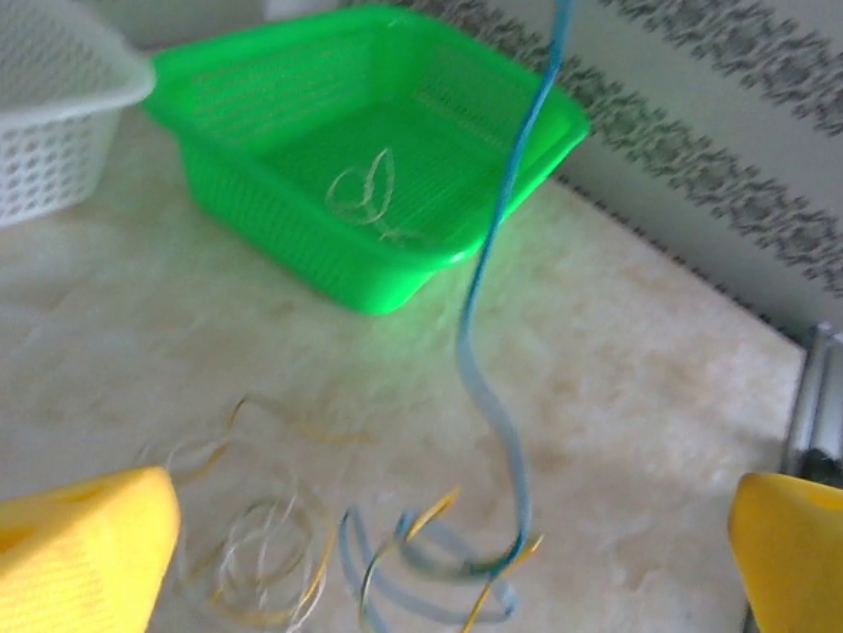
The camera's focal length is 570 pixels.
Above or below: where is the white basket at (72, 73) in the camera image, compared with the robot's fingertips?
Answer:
above
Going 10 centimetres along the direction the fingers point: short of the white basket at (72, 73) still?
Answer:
yes
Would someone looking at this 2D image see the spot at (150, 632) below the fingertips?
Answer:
yes
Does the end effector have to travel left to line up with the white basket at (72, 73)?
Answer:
yes
